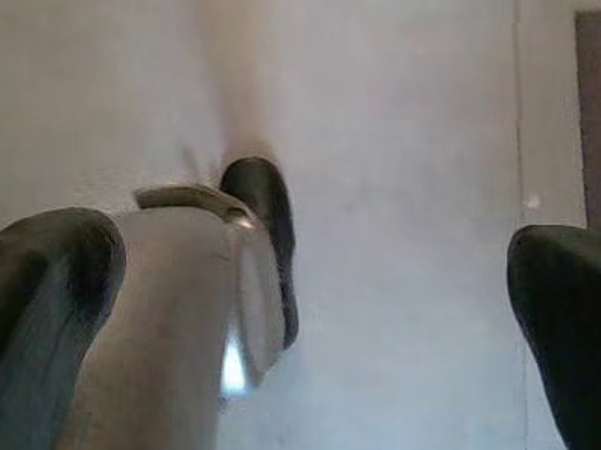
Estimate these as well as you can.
In three-dimensional space, how far apart are point (163, 17) and point (57, 151)? A rough figure will do. Use a full sentence.
Answer: Measured point to point, point (163, 17) and point (57, 151) are 7 inches apart.
How far into the scene is point (327, 184), counting from the camera? A rough figure will do. Use a full sentence.
Answer: The distance from the camera to point (327, 184) is 24 inches.
What's the 3D distance point (470, 330) to point (324, 353)? A rough figure will do. Use a full sentence.
Answer: Measured point to point, point (470, 330) and point (324, 353) are 6 inches apart.
What is the distance between the camera and point (515, 183)? A rough figure will do. Use a full sentence.
Answer: The distance from the camera to point (515, 183) is 24 inches.
Please compute the straight-line distance between point (327, 184) and point (515, 183). A rough figure will do. Use a full sentence.
Answer: The real-world distance between point (327, 184) and point (515, 183) is approximately 7 inches.
